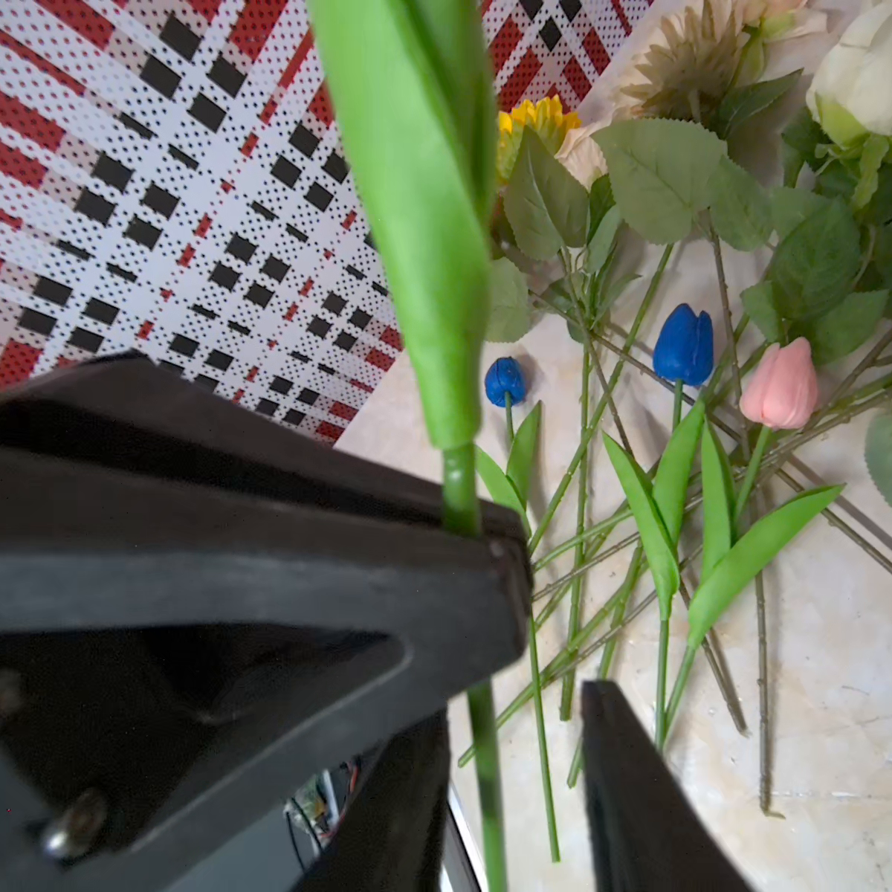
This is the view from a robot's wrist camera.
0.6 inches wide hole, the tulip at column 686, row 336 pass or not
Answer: No
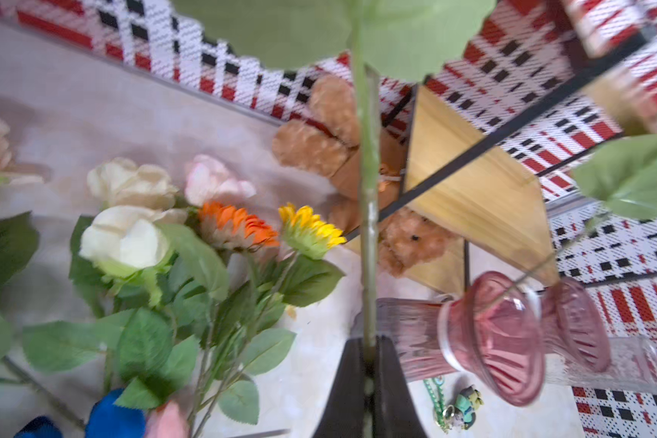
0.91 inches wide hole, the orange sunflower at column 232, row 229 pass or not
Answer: No
